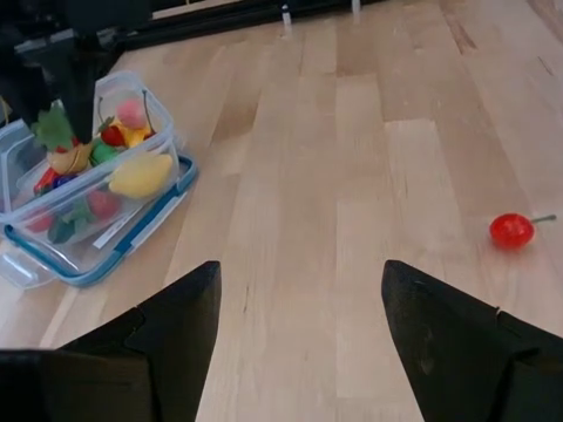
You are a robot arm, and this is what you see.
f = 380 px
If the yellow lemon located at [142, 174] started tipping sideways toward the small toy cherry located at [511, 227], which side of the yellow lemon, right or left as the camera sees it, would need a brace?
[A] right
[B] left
A
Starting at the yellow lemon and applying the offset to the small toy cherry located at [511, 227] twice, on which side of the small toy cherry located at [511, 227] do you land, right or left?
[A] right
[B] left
A
